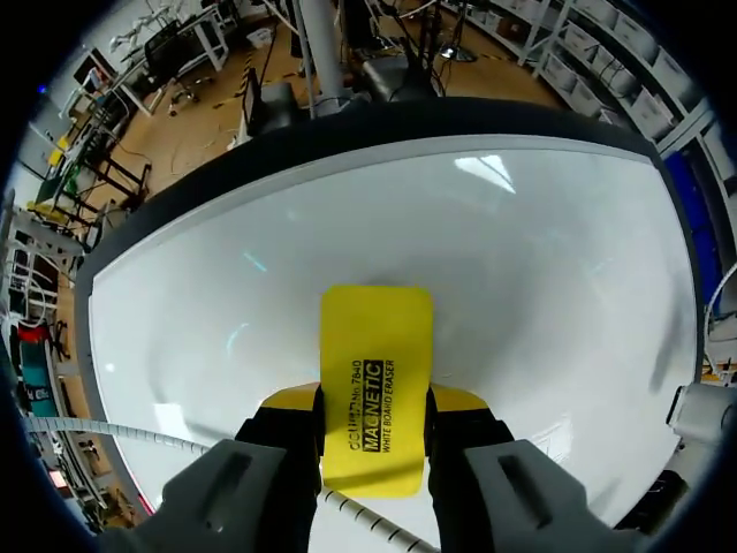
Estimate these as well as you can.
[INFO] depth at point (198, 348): 129 millimetres
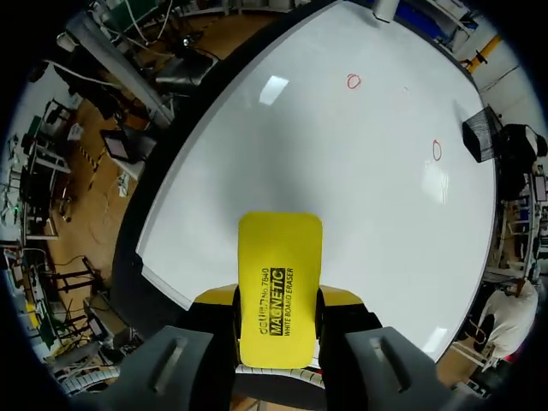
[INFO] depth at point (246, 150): 196 millimetres
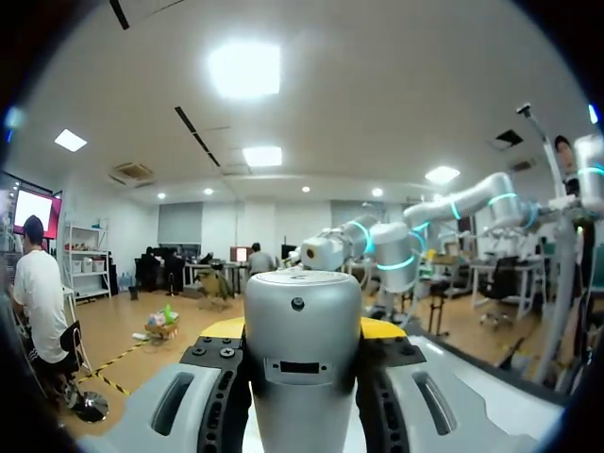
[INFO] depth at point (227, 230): 4778 millimetres
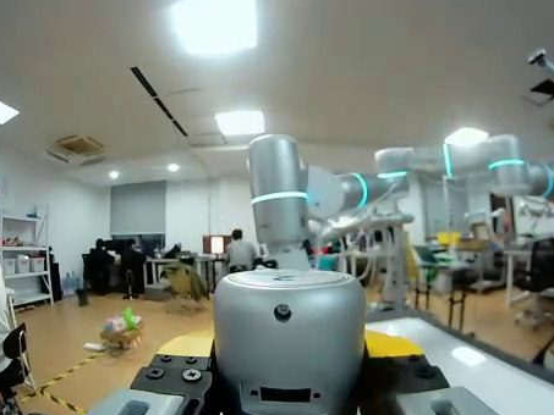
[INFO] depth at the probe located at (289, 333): 67 millimetres
